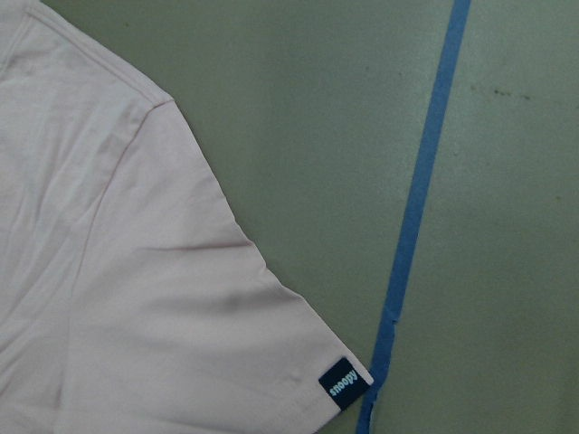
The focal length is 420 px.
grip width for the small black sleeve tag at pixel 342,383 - 0.8 in
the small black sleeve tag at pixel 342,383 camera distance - 9.0 in
